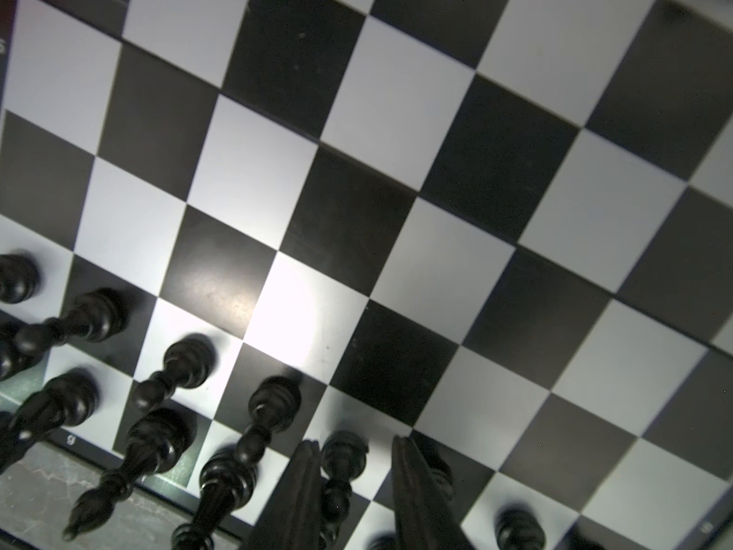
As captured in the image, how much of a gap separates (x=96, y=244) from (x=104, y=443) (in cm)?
7.1

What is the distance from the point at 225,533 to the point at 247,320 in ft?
0.271

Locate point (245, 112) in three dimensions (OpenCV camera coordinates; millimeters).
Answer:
(-35, -44, 88)

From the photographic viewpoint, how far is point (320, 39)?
84 millimetres

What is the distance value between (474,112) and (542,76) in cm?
1.8

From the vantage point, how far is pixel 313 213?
0.093m

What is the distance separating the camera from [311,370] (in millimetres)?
103

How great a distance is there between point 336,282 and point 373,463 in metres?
0.061

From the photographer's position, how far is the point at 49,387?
102 millimetres

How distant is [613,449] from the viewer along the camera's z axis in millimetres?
103

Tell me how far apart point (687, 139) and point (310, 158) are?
99 mm

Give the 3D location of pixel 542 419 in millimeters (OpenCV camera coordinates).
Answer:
(56, 43, 102)

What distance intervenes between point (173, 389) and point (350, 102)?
92 millimetres

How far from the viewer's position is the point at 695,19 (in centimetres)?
7.9

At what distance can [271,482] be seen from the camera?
11.3cm

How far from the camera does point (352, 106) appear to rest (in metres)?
0.086

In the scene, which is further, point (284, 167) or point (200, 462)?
point (200, 462)

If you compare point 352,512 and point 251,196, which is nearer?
point 251,196

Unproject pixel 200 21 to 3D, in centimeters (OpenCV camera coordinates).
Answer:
(-4.6, -6.6, 8.4)

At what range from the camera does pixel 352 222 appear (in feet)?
0.305
